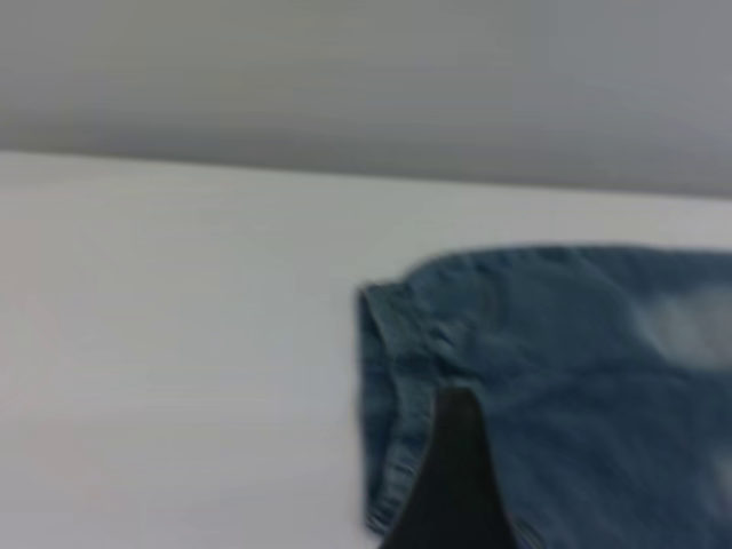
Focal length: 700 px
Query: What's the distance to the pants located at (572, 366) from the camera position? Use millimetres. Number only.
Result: 548
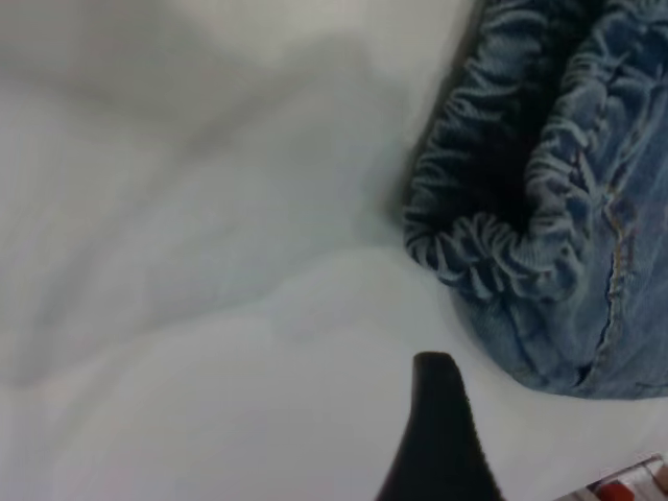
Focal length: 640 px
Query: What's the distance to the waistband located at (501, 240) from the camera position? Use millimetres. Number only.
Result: 149
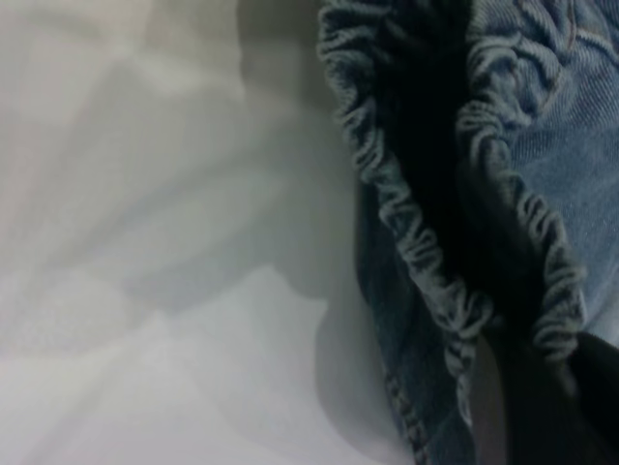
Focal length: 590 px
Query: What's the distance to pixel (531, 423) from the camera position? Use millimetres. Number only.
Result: 90
